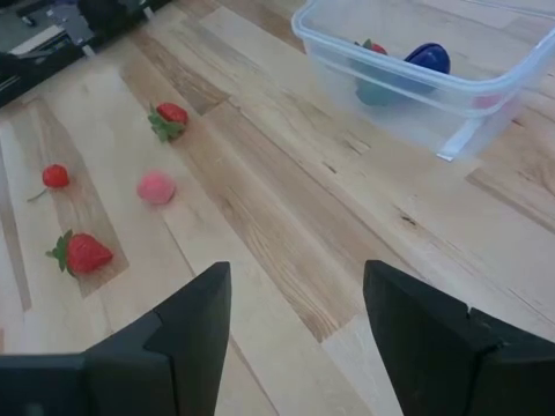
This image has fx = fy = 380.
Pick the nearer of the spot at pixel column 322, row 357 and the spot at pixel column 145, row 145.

the spot at pixel column 322, row 357

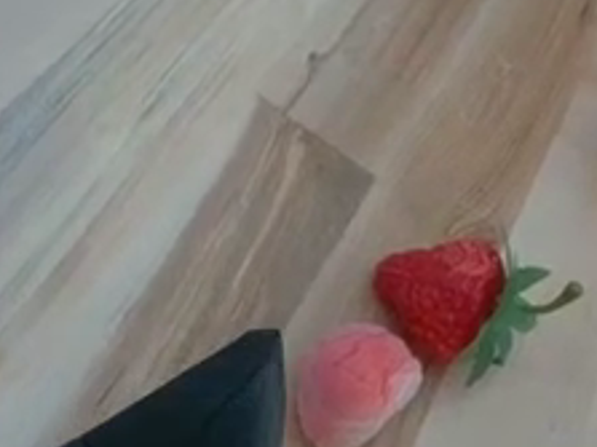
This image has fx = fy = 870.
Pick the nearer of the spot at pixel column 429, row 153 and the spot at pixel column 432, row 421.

the spot at pixel column 432, row 421

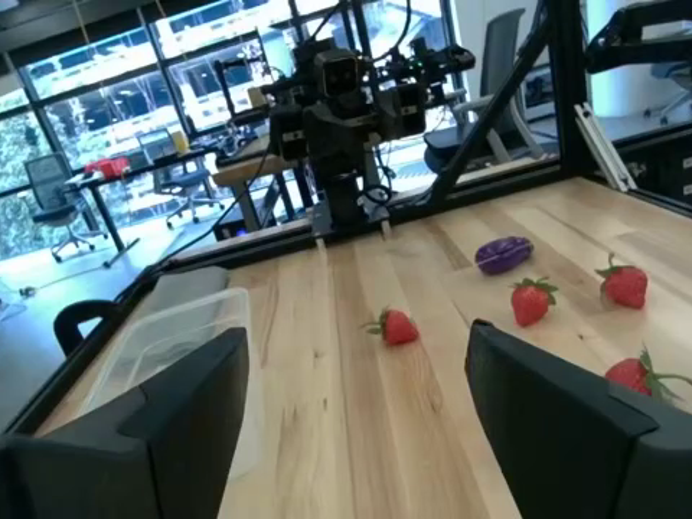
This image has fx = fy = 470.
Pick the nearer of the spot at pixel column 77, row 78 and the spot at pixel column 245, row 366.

the spot at pixel column 245, row 366

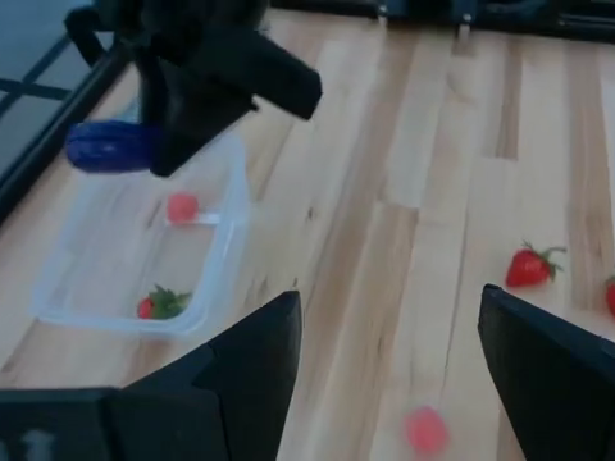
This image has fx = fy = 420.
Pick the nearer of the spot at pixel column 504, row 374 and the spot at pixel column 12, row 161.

the spot at pixel column 504, row 374

